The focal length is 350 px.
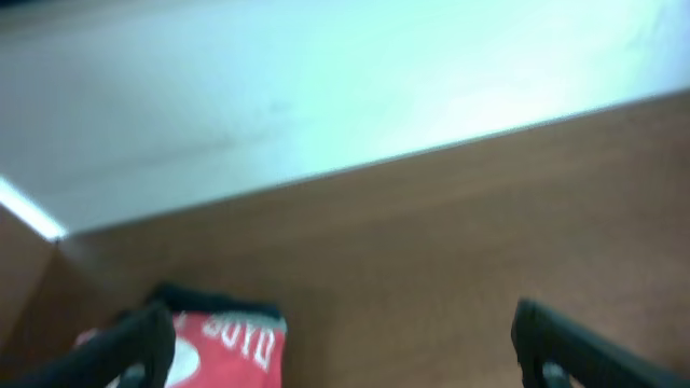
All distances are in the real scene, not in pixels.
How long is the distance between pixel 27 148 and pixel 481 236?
0.758m

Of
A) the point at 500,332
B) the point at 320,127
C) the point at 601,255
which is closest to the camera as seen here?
the point at 500,332

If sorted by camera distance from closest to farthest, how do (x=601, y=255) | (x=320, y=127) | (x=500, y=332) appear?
(x=500, y=332), (x=601, y=255), (x=320, y=127)

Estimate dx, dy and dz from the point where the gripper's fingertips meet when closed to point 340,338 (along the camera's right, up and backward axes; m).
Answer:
(-0.008, -0.165, -0.385)

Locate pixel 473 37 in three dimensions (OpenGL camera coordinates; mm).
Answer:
(207, 256, -566)

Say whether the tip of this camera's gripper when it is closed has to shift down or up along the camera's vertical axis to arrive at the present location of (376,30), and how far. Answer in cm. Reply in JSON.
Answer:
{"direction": "up", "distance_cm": 28.5}

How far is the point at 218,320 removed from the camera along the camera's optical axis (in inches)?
16.02

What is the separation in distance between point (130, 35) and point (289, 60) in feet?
0.727

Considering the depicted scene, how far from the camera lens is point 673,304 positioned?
442 millimetres

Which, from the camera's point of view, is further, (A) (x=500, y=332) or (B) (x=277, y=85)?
(B) (x=277, y=85)

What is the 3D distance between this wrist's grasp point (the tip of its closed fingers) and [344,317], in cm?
42.9

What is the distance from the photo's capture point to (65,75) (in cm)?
50.8

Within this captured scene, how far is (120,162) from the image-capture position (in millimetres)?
620

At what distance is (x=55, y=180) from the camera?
0.625 metres

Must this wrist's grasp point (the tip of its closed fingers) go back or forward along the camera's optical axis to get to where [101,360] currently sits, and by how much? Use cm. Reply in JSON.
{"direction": "back", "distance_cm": 2.8}

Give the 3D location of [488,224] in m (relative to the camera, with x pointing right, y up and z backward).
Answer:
(0.231, -0.049, -0.568)

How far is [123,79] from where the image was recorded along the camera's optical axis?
523 millimetres

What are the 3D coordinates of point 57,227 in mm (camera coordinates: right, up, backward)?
(-584, -67, -701)

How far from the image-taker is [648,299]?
1.479 ft

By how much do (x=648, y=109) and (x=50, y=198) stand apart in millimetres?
1178

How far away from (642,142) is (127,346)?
2.700 ft

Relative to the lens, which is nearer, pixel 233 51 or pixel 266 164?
pixel 233 51

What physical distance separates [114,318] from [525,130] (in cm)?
82.2

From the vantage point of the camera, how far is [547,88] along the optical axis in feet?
2.160

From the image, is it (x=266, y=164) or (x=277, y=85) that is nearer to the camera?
(x=277, y=85)

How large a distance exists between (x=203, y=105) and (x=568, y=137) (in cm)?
67.7

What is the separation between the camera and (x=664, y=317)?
17.05 inches
